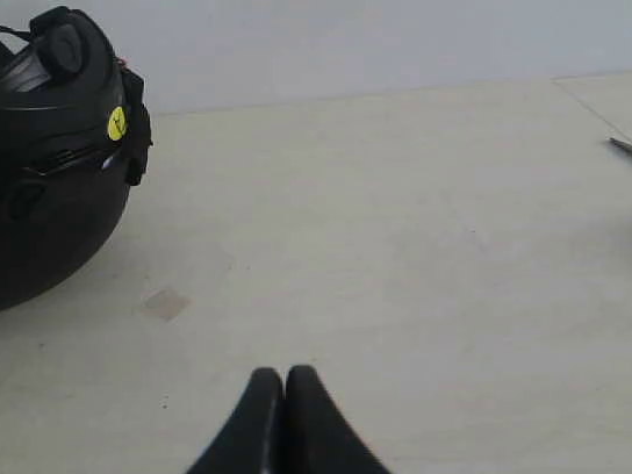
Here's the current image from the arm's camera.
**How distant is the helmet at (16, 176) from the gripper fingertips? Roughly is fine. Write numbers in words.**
twenty-four centimetres

